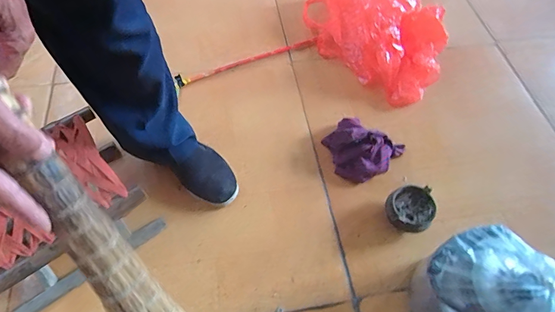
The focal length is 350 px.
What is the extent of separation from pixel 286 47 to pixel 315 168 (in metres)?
0.385

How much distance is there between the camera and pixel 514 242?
546 millimetres

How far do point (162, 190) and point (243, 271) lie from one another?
0.854 feet

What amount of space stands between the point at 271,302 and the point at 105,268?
0.387 metres

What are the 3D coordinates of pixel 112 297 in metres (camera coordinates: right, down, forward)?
(-0.156, 0.134, 0.334)

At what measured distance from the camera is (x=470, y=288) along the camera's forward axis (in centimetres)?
49.5

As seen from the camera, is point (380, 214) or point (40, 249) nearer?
point (40, 249)

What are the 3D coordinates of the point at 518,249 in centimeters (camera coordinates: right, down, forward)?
(36.4, 14.1, 53.1)

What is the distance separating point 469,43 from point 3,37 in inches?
48.50

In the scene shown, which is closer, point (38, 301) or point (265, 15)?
point (38, 301)

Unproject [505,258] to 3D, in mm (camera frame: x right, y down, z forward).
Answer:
(333, 149, 515)

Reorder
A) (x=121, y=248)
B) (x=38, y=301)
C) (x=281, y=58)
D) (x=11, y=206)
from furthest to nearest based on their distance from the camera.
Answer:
(x=281, y=58) > (x=38, y=301) > (x=121, y=248) > (x=11, y=206)

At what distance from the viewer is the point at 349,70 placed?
0.940 meters

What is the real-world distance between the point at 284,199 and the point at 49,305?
1.545ft

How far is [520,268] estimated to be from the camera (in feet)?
1.639

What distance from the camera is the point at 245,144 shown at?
82.6 centimetres

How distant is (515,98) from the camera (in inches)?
38.15

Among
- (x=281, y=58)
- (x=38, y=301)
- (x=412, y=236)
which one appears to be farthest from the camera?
(x=281, y=58)

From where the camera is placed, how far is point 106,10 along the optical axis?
414 mm

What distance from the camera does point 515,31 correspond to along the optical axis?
3.632 feet

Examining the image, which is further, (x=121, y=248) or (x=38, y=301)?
(x=38, y=301)

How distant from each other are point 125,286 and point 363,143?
553 mm

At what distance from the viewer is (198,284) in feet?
2.156
